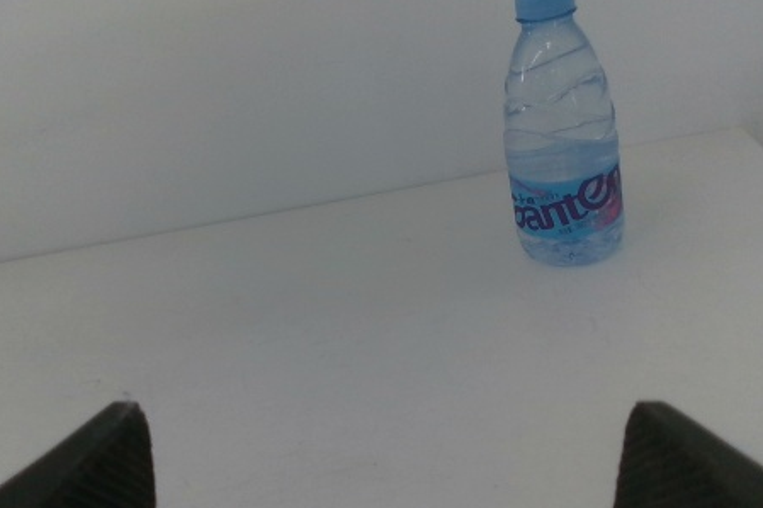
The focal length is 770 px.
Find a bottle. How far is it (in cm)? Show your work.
Position in the image: (558, 107)
Edge pixels: (505, 126), (613, 118)
Size in pixels = √((613 - 505)² + (126 - 118)²) = 108 px
Real size ≈ 6.0 cm
Depth = focal length × real size / size in pixels = 770 × 6.0 / 108 = 42.8 cm
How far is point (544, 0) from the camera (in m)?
0.410
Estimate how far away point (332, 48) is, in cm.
57.7
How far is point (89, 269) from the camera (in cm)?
63.8
